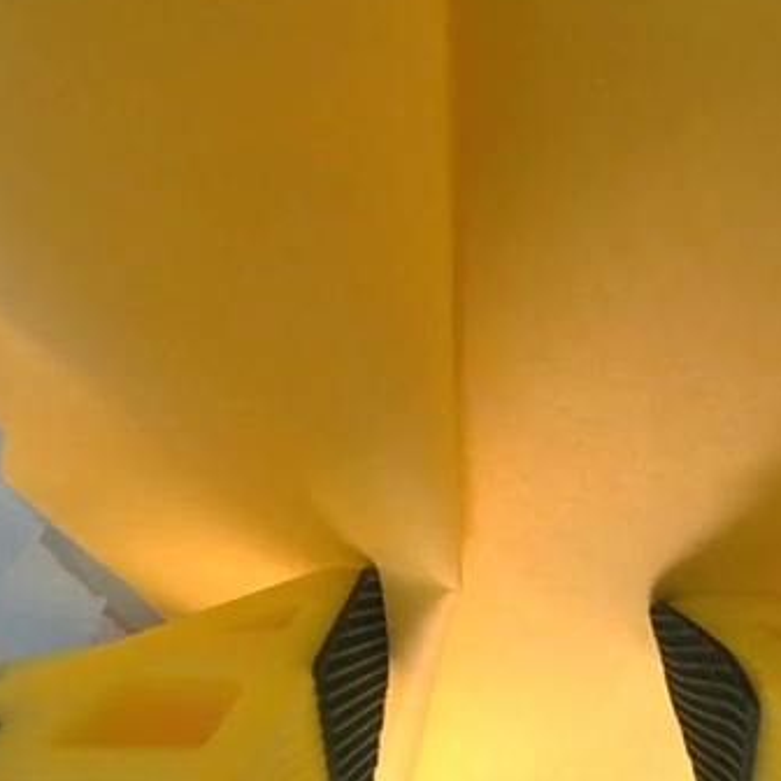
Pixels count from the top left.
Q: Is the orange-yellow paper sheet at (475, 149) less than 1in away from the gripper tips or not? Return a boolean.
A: False
